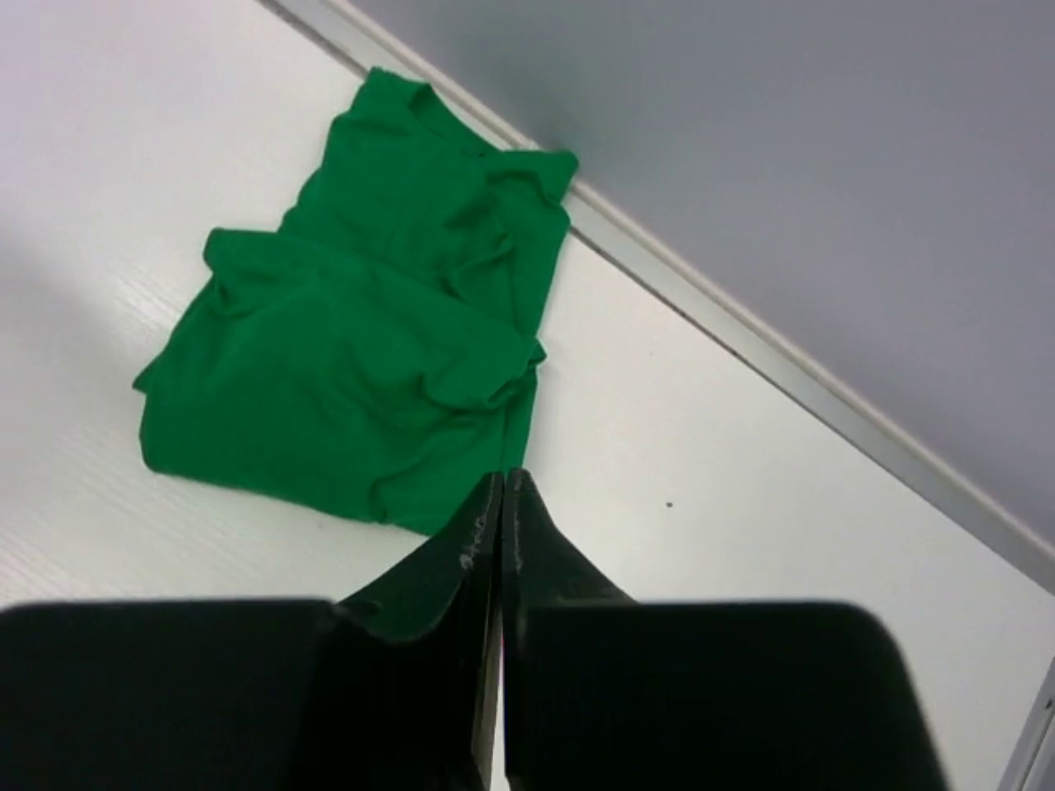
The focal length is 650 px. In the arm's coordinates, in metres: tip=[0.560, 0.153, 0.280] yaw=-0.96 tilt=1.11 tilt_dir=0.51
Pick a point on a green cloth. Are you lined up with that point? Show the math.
Green cloth: pixel (346, 374)
Where the gripper would land if lowered straight down: (442, 528)
Offset right in the picture ≈ -0.055 m
Offset up in the picture ≈ 0.079 m
Picture right, in the arm's axes = (cos(yaw), sin(yaw)) = (cos(-0.96), sin(-0.96)) = (0.574, -0.819)
Picture up, in the arm's axes = (-sin(yaw), cos(yaw)) = (0.819, 0.574)
Move = offset right × picture right + offset up × picture up = -0.055 × (0.574, -0.819) + 0.079 × (0.819, 0.574) = (0.033, 0.090) m
Goal = tip + move = (0.560, 0.153) + (0.033, 0.090) = (0.593, 0.243) m
Length of the move = √(0.033² + 0.090²) = 0.096 m
Lined up (within 0.02 m)? 0.096 ≥ 0.02, so no
